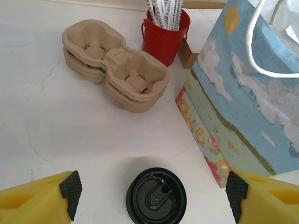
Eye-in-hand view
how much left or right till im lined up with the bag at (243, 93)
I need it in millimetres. right by 117 millimetres
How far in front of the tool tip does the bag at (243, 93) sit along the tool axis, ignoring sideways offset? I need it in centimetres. 15.3 centimetres
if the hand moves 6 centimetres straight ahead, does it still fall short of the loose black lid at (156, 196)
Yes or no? yes
